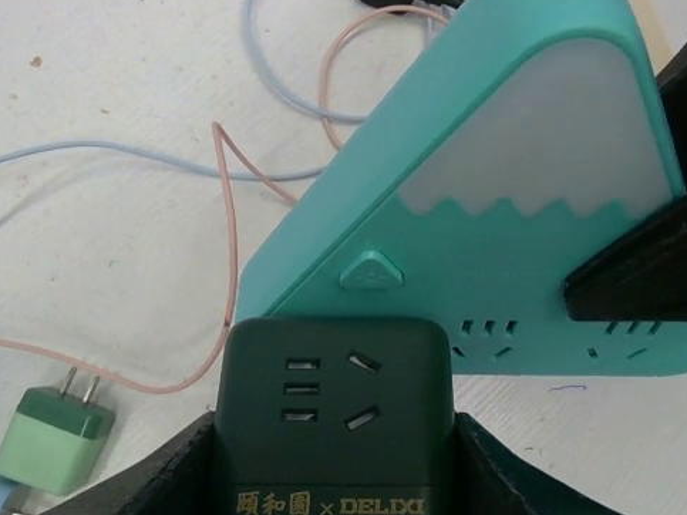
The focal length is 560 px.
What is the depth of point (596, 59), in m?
0.091
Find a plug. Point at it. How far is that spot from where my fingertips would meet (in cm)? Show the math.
Where the fingertips would meet: at (339, 419), depth ≈ 14.8 cm
Plug: at (330, 480), depth ≈ 11.6 cm
Ahead = object depth − fingertip depth = 11.6 − 14.8 = -3.2 cm
Right of the fingertips ≈ 0.0 cm
Down from the fingertips ≈ 0.8 cm
Straight-line distance = √(ahead² + right² + down²) = √((-3.2)² + 0.0² + 0.8²) = 3.3 cm
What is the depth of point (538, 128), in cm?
10.2
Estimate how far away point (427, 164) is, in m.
0.110
